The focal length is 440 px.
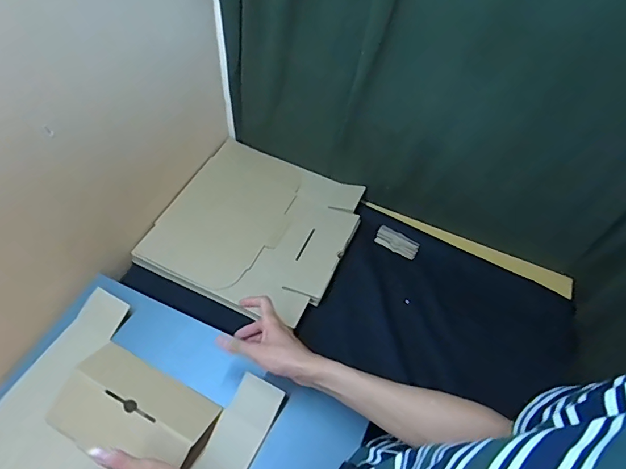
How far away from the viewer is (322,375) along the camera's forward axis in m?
0.576

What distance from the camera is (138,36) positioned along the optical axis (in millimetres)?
760

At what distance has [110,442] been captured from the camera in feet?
1.885

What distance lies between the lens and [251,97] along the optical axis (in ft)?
2.833

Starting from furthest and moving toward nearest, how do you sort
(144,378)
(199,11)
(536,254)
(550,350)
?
(536,254)
(550,350)
(199,11)
(144,378)

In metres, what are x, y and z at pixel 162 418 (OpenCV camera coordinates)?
(-0.203, 0.249, 0.589)

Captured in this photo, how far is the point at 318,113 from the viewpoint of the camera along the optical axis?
842mm

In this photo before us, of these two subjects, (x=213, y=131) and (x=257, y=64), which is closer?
(x=257, y=64)

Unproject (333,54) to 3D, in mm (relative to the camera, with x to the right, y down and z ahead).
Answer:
(34, -291, 708)

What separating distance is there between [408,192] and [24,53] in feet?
2.355

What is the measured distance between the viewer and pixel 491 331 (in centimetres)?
83.4

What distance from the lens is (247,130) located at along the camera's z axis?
0.949 m

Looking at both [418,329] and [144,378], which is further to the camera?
[418,329]

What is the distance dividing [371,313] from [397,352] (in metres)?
0.083

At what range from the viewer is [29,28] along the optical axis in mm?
668

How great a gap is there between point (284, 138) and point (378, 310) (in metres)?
0.412

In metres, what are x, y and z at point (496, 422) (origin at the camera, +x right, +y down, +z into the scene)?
(0.206, 0.210, 0.489)

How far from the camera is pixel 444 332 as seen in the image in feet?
2.695

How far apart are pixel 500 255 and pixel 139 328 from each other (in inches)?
27.92

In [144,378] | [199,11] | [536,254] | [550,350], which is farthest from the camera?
[536,254]

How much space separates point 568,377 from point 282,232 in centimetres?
59.6

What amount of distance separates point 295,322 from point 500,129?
46.6 cm

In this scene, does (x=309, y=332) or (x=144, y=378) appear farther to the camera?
(x=309, y=332)
